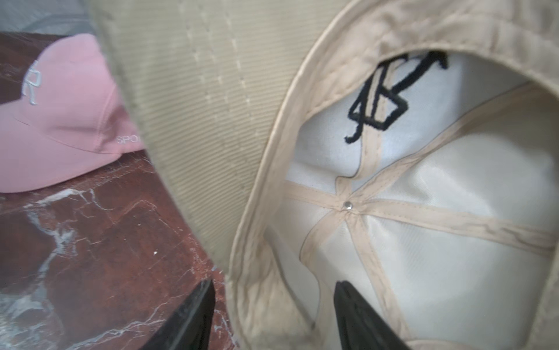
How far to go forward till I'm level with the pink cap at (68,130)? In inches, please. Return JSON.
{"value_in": 7.4}
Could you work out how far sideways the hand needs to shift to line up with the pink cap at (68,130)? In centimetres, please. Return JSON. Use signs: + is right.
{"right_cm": -26.8}
